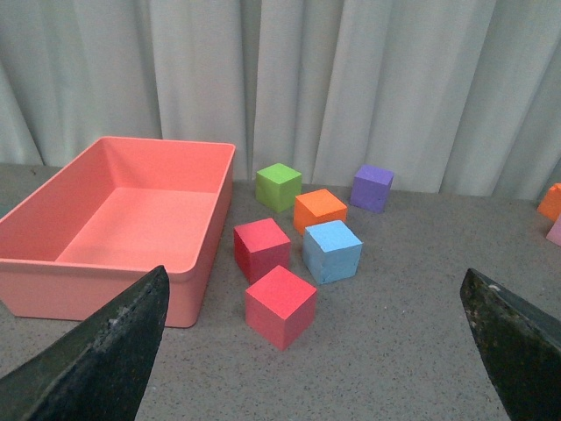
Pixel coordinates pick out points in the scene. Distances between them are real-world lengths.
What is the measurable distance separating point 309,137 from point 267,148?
87 millimetres

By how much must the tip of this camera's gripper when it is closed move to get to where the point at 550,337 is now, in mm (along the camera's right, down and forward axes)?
(45, 6, -31)

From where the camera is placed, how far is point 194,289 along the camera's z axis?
0.384 m

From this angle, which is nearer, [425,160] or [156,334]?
[156,334]

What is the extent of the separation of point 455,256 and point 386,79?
1.078 ft

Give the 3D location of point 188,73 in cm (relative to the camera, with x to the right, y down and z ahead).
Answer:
(-16.4, -25.4, 62.2)

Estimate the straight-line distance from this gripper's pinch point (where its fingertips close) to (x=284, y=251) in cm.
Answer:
37.5

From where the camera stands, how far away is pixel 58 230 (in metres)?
0.500

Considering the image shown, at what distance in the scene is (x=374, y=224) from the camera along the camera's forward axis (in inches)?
24.54

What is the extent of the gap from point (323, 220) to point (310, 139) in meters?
0.225

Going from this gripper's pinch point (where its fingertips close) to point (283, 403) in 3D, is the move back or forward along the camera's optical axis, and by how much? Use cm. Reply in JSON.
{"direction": "forward", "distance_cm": 24.5}

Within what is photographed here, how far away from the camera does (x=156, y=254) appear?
52.1 centimetres

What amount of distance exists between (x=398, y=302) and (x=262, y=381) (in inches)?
8.46

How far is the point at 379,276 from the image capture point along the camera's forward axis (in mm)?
510

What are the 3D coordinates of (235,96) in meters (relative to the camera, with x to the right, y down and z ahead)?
(-0.081, -0.218, 0.638)

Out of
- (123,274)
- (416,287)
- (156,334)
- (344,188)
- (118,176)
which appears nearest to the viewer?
(156,334)

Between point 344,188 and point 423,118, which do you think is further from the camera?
point 344,188

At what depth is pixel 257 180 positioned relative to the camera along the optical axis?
646 millimetres

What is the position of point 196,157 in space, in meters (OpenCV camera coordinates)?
(-0.151, -0.106, 0.638)

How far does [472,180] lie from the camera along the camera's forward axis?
2.350 ft

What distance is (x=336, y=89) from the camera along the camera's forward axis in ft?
2.011

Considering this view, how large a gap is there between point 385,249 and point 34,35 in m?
0.718

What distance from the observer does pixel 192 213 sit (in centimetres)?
61.6

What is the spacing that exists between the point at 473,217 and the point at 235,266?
466 millimetres

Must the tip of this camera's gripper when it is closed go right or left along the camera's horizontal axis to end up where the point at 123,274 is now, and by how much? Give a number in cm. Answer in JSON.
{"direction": "left", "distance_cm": 17.0}

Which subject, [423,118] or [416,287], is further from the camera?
[423,118]

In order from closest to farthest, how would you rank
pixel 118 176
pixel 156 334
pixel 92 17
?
pixel 156 334
pixel 92 17
pixel 118 176
